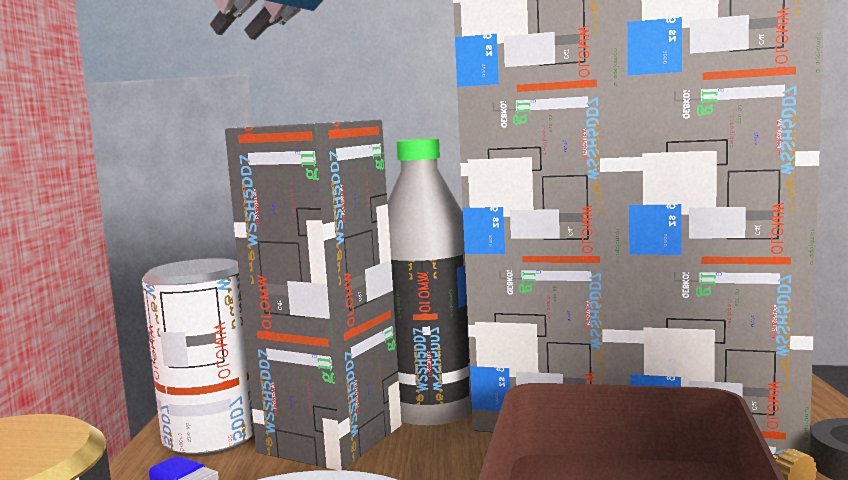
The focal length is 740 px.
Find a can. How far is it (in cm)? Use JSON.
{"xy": [199, 356], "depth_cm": 47.5}
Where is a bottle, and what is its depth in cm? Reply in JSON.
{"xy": [429, 290], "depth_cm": 50.3}
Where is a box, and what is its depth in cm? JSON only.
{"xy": [316, 288], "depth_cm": 44.2}
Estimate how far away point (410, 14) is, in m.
3.019
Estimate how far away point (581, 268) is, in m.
0.464
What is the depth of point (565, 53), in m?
0.444
